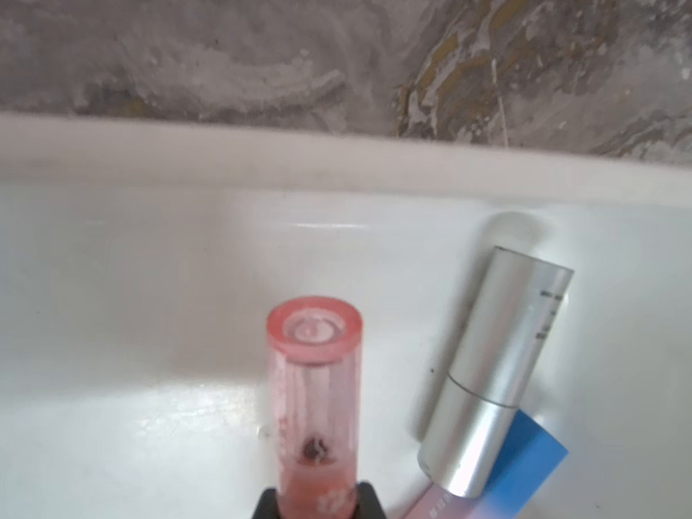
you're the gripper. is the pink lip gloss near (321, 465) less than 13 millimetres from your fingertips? No.
